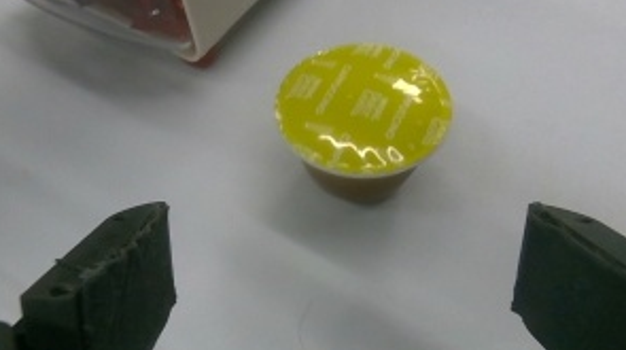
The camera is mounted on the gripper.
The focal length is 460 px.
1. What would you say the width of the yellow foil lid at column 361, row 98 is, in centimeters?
about 5.1 centimeters
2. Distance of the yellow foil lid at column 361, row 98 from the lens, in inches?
about 5.4 inches
